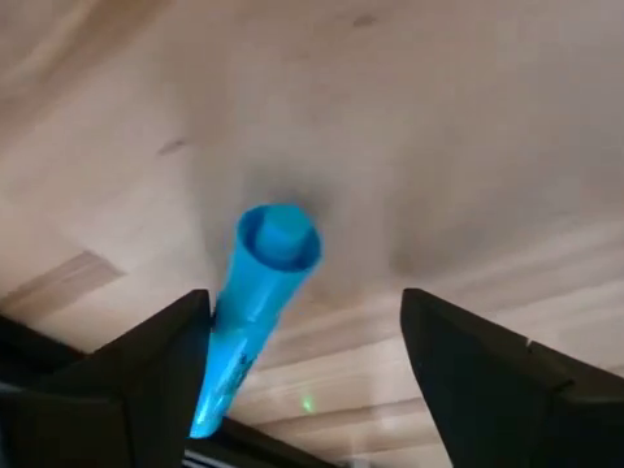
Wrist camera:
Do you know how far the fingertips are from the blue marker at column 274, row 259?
I estimate 3 centimeters.

